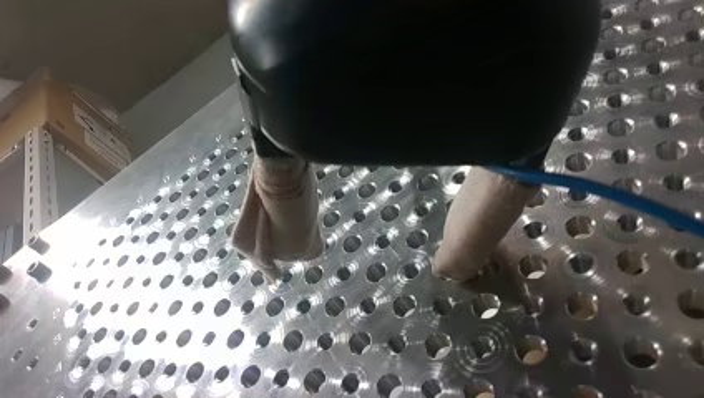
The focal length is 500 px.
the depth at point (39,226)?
90.3 centimeters.

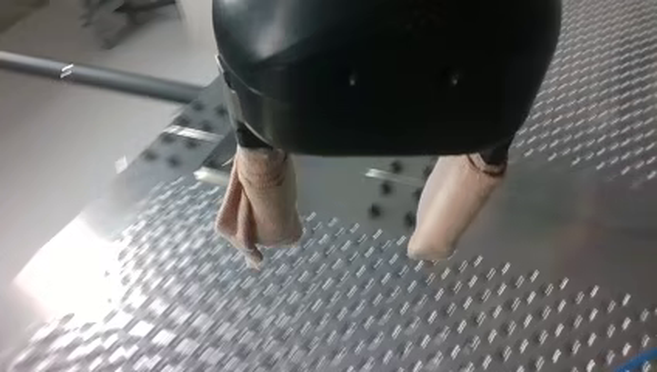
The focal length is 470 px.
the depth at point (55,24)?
234.9 centimeters.

